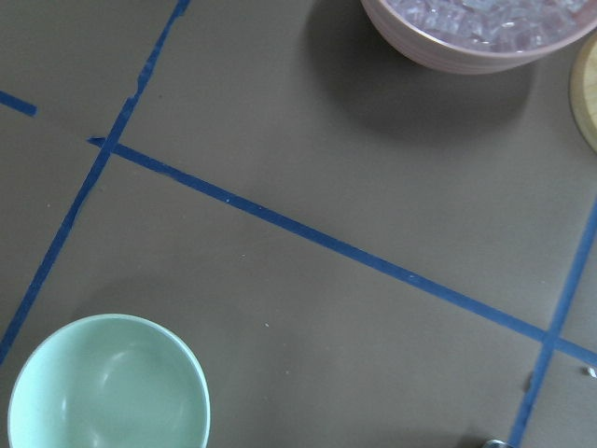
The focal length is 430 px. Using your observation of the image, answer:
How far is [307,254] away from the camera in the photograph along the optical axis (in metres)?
0.36

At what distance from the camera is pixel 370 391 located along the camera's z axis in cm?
34.5

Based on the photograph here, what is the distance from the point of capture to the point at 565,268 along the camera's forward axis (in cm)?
35.9

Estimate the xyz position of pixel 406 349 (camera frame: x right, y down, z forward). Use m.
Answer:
(0.086, 0.103, 0.350)

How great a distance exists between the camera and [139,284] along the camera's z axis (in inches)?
13.97

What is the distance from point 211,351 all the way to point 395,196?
0.20 metres

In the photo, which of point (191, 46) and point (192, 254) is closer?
point (192, 254)

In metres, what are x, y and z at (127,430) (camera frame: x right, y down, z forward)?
(-0.136, 0.164, 0.339)

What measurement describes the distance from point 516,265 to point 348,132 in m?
0.18

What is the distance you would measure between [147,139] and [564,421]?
1.357ft

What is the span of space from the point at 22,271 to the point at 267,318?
20.6 cm

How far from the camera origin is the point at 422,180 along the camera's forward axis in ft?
1.21

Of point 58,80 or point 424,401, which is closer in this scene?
point 424,401

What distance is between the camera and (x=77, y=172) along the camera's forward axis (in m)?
0.37

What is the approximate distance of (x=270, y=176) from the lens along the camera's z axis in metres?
0.37

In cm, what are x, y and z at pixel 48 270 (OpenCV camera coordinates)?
(-20.8, 3.9, 35.5)

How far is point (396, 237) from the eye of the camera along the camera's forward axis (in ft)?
1.19

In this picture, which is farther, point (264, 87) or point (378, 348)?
point (264, 87)

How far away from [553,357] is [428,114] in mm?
226

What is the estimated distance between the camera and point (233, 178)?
367 millimetres

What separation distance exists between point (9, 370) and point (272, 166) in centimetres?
26.9
